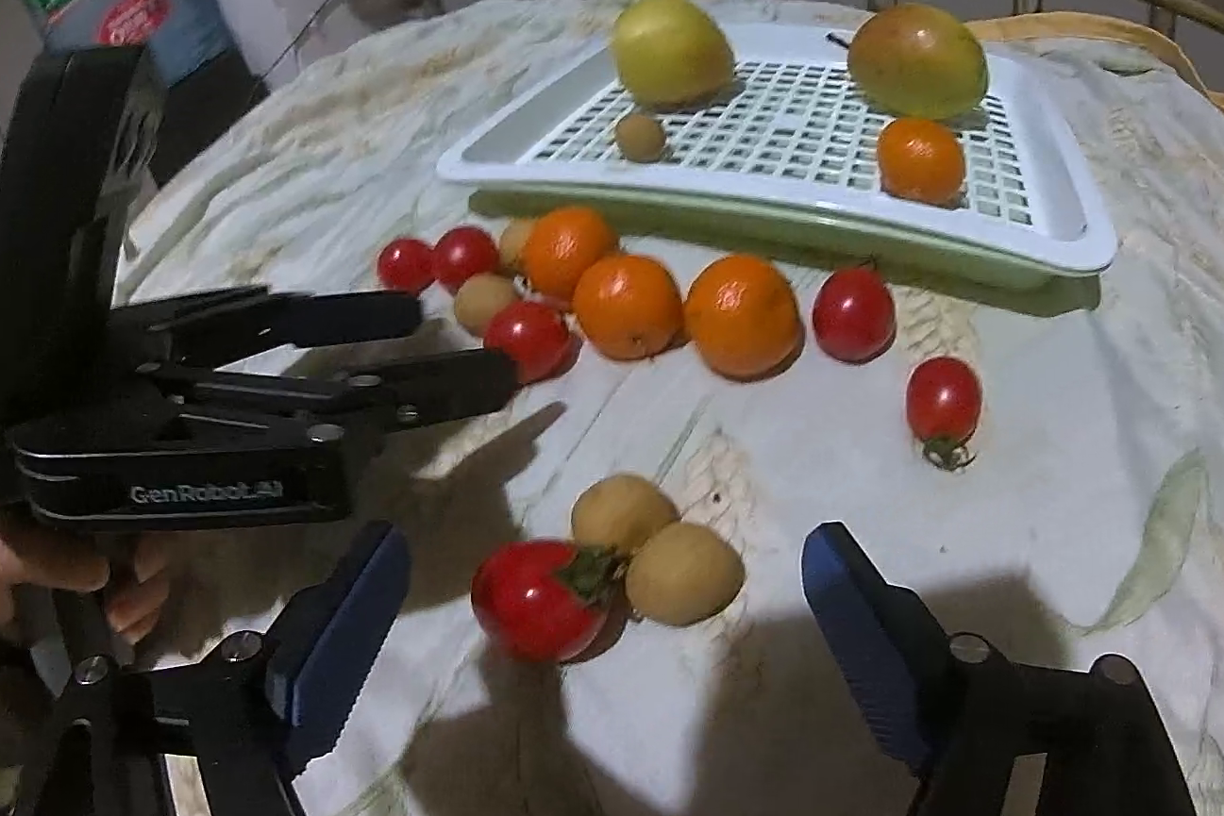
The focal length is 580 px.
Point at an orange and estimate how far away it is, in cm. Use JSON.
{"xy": [744, 323], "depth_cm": 17.4}
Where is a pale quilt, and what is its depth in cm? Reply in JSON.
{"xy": [686, 799], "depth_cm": 10.6}
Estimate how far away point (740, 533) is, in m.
0.15
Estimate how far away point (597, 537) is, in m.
0.14
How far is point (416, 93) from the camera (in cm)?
46.6
